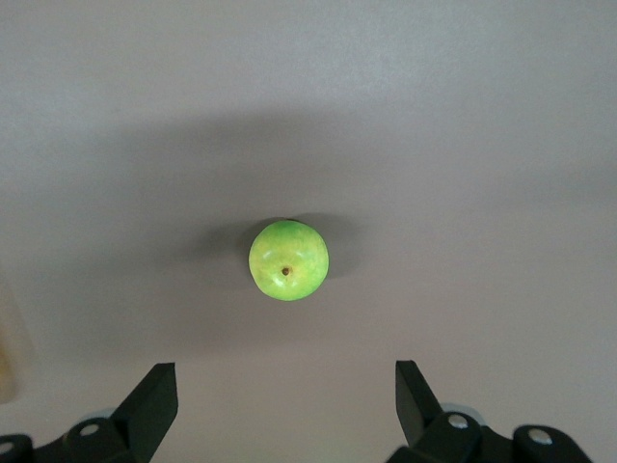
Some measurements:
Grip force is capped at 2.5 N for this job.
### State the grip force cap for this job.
2.5 N

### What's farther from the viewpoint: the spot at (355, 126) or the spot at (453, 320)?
The spot at (453, 320)

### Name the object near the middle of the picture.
It is a green apple.

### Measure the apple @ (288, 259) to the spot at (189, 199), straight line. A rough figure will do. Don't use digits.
One hundred thirty-five millimetres

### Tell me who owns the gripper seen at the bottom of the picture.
I can't tell from the photo who owns the gripper.

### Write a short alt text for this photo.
A green apple rests on a plain grey surface in front of two black gripper fingers.

